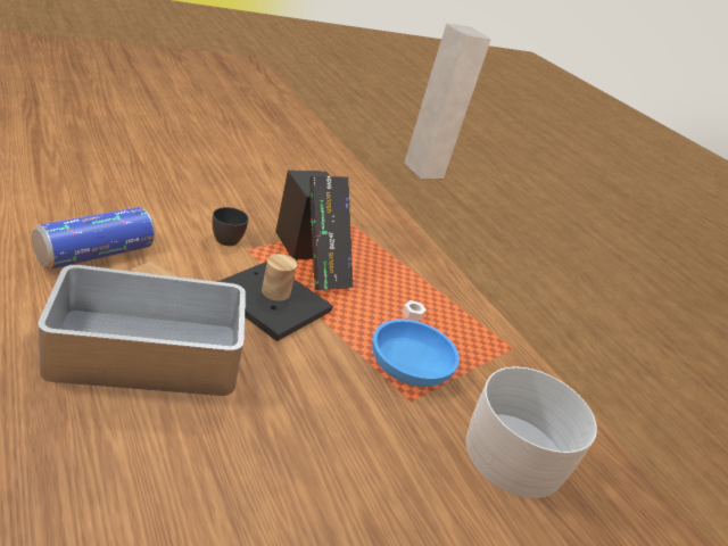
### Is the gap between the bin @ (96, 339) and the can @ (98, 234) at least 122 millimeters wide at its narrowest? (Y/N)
N.

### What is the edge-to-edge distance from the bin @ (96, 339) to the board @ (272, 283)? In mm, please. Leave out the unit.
27

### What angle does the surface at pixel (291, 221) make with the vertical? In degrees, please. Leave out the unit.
0

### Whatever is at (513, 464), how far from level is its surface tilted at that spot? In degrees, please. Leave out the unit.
88

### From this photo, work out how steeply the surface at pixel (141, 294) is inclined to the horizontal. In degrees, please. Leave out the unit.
90

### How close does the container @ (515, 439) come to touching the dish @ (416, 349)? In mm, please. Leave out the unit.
53

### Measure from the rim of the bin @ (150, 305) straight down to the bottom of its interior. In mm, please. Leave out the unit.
57

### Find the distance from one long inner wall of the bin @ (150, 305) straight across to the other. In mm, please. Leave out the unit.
101

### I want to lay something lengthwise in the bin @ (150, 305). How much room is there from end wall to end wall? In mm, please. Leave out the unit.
179

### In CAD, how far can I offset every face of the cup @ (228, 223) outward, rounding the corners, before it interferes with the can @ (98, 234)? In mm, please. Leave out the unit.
83

